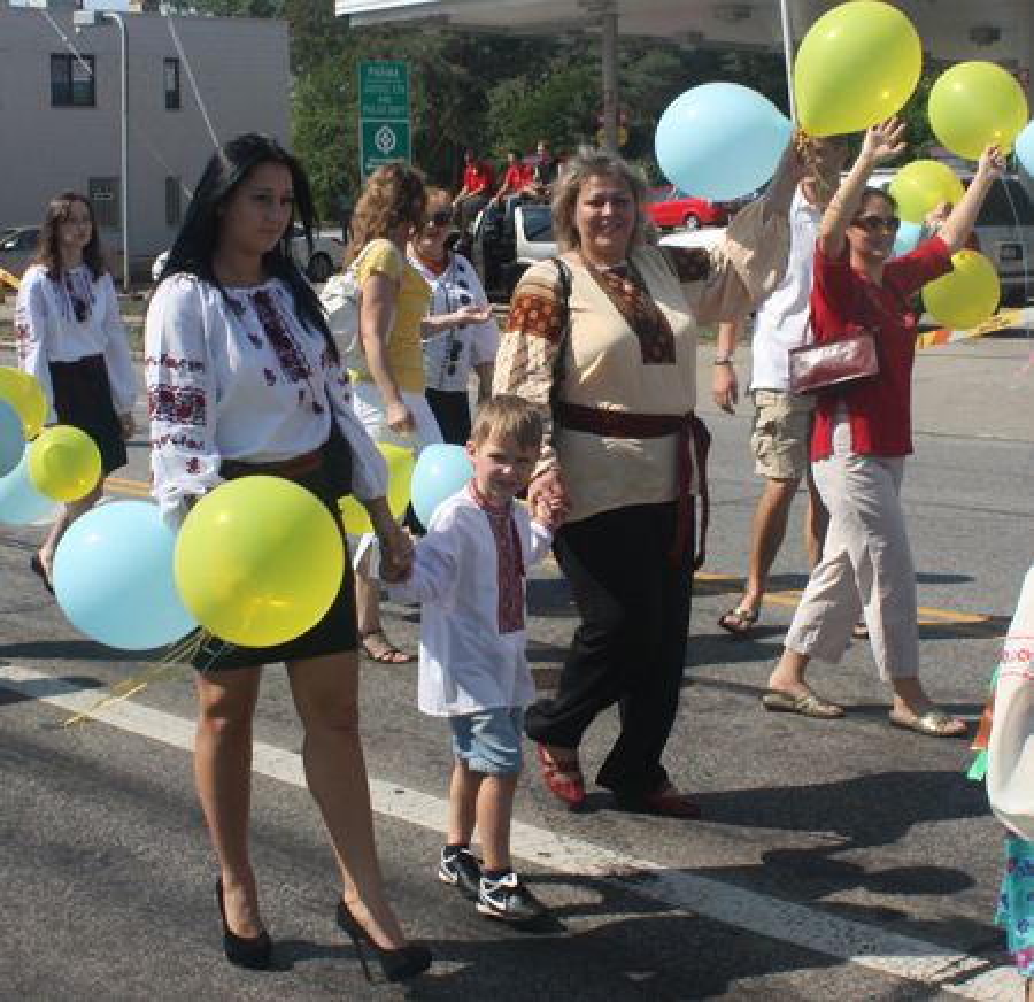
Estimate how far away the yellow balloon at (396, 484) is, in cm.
461.7
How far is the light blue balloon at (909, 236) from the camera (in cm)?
610.9
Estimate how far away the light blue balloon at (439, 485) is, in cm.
430.1
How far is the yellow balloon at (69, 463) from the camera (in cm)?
556.4
